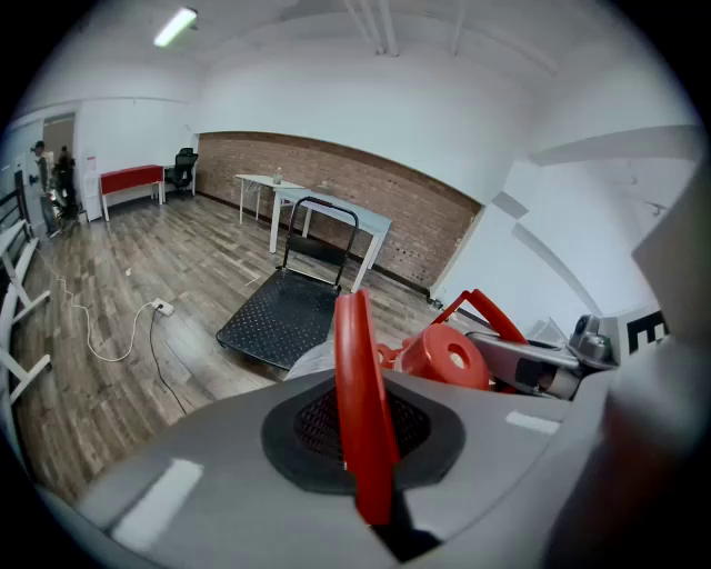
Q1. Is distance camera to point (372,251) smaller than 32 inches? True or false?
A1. false

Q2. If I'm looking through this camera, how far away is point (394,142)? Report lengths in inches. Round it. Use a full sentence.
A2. In camera coordinates, point (394,142) has a depth of 59 inches.

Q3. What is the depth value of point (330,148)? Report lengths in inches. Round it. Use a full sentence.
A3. From the viewpoint of this photo, point (330,148) is 72 inches away.

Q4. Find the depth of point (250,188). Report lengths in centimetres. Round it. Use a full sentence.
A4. The camera is separated from point (250,188) by 230 centimetres.

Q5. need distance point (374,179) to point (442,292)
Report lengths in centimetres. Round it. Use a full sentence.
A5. Measured point to point, point (374,179) and point (442,292) are 166 centimetres apart.

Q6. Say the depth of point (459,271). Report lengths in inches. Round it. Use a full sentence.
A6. The distance from the camera to point (459,271) is 71 inches.

